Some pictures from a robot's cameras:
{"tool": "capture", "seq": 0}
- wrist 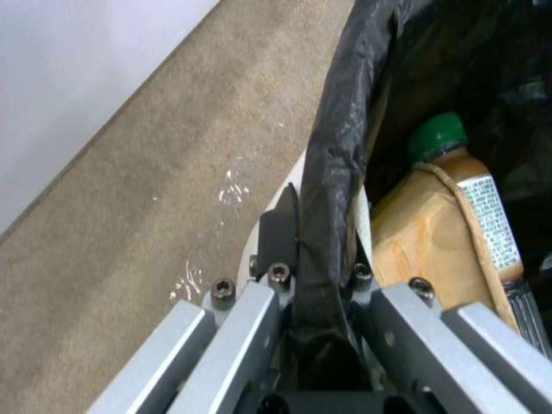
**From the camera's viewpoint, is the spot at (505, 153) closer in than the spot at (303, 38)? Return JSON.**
{"result": true}

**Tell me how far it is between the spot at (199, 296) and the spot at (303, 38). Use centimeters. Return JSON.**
{"result_cm": 52.3}

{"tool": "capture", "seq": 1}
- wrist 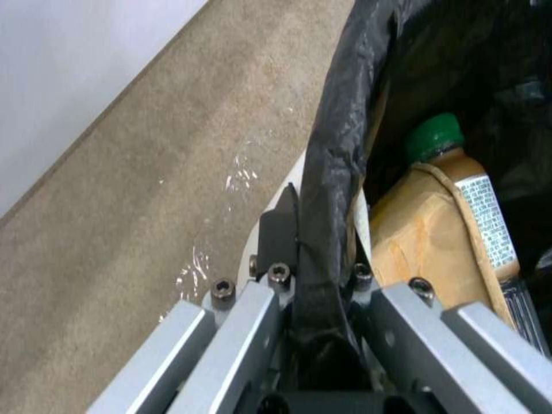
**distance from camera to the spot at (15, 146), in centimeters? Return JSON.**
{"result_cm": 32.7}

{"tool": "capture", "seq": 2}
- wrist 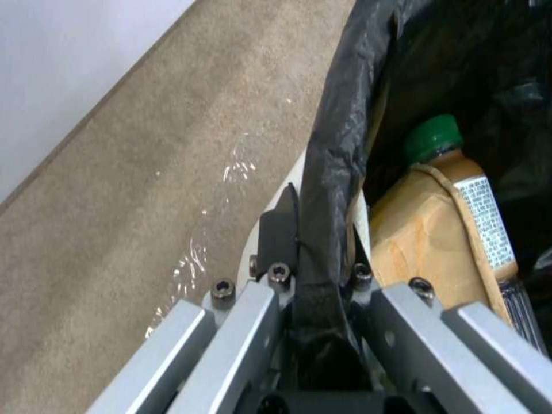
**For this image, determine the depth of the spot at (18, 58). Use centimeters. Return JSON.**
{"result_cm": 28.8}

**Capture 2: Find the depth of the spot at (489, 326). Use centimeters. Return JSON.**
{"result_cm": 7.2}

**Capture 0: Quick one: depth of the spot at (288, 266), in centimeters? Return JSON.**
{"result_cm": 10.4}

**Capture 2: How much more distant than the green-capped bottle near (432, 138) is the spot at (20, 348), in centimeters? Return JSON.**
{"result_cm": 13.3}

